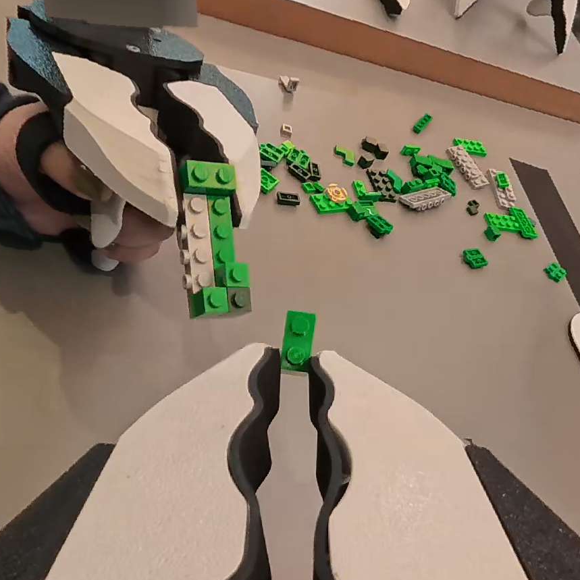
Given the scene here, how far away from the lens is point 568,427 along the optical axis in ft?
1.205

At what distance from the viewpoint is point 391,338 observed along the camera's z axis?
360 mm

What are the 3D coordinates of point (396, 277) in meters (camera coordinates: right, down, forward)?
(0.077, -0.002, 0.400)

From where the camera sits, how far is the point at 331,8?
54.4cm

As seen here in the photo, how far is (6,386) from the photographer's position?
251 mm

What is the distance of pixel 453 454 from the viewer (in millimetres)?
89

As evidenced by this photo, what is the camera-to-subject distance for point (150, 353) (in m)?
0.290

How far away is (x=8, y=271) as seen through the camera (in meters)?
0.292

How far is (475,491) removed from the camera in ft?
0.263

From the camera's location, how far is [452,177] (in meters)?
0.509
